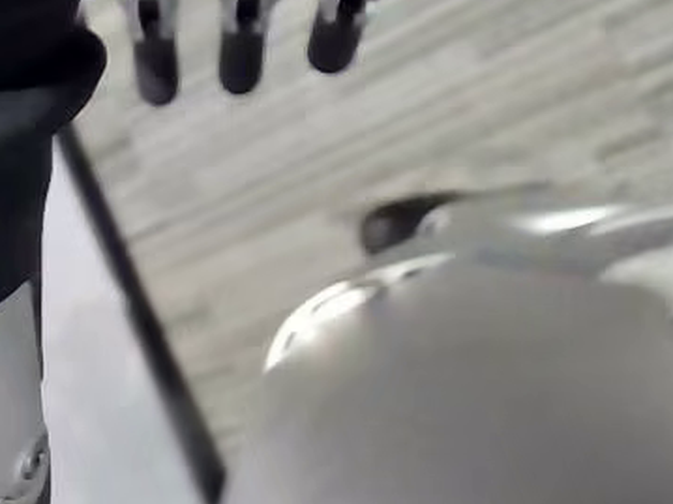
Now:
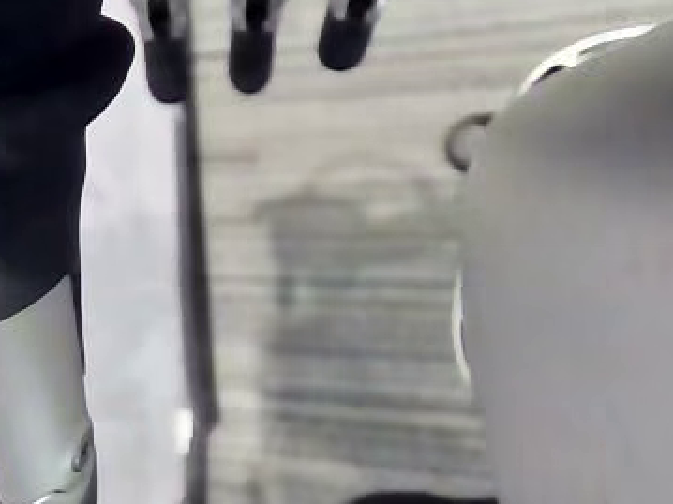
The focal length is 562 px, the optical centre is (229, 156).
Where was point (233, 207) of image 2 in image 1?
[210, 363]
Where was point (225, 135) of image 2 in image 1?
[181, 299]
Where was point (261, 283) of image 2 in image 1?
[260, 428]
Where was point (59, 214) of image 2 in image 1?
on the gripper
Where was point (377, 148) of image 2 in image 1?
[310, 268]
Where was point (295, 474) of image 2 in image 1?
out of view
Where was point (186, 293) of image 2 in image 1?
[195, 463]
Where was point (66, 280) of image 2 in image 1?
on the gripper
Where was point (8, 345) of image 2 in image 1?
on the gripper
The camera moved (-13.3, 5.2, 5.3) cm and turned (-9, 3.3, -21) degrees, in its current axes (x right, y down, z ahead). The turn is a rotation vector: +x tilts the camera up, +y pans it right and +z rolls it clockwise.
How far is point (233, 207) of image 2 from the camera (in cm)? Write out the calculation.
Same point in image 1: (210, 363)
Lens distortion: small
With the camera's turn undone = (210, 363) rotated by (9, -3.3, 21) degrees = (125, 245)
Shift in x = 125 - 233 = -108 px
Pixels from centre = 125 - 229 = -104 px
Depth = (focal length * move right - pixels from centre * move ahead) / shift = (562 * (-13.3) - (-104) * 5.3) / (-108) = (-7474.6 - (-551.2)) / (-108) = -6923.4 / (-108) = 64.1 cm
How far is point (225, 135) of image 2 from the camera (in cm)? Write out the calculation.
Same point in image 1: (181, 299)
Lens distortion: small
With the camera's turn undone = (181, 299) rotated by (9, -3.3, 21) degrees = (119, 179)
Shift in x = 119 - 225 = -106 px
Pixels from centre = 119 - 229 = -110 px
Depth = (focal length * move right - pixels from centre * move ahead) / shift = (562 * (-13.3) - (-110) * 5.3) / (-106) = (-7474.6 - (-583)) / (-106) = -6891.6 / (-106) = 65.0 cm
